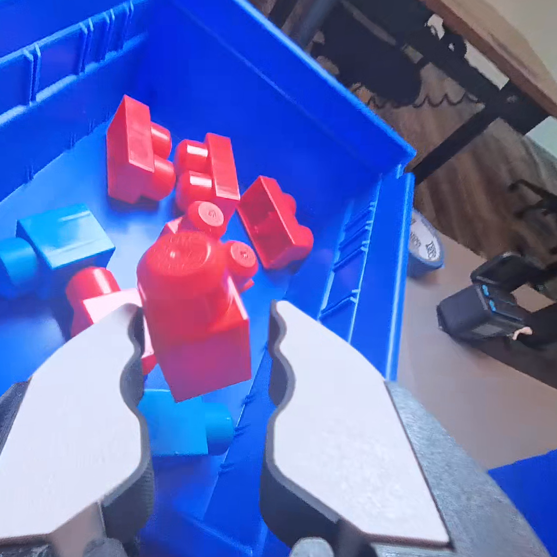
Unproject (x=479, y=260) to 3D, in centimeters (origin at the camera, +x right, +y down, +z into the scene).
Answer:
(28.8, -1.9, 67.6)

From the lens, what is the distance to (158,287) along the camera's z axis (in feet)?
0.346

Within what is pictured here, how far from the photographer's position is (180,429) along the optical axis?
6.67 inches

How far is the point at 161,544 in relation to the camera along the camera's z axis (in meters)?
0.126

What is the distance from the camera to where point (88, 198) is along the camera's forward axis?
0.821 feet

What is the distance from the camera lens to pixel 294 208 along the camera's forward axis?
0.335 meters

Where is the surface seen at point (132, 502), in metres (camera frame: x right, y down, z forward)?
(-0.026, 0.040, 0.063)

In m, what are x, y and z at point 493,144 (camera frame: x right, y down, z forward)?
(1.878, -1.168, 4.309)

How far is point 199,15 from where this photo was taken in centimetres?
29.0

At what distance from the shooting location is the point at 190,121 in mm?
332

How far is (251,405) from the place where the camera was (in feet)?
0.755

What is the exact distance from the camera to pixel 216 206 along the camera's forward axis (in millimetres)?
257
